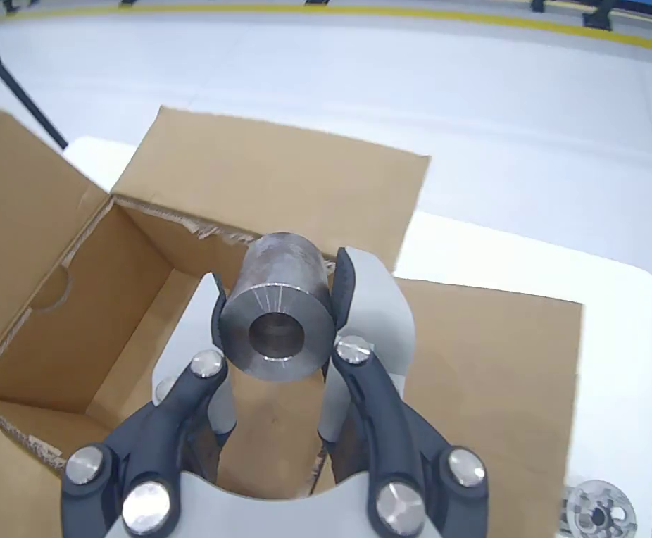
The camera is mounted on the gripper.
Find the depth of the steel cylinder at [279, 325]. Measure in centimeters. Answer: 10.9 centimeters.
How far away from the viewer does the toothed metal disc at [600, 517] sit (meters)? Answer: That's 0.282 meters.
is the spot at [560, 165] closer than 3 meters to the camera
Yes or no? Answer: yes
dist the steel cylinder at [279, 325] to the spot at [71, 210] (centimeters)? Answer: Just about 31.4 centimeters.
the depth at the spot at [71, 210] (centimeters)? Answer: I'd say 30.4 centimeters.
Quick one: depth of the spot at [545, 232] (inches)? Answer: It's 47.7 inches away.
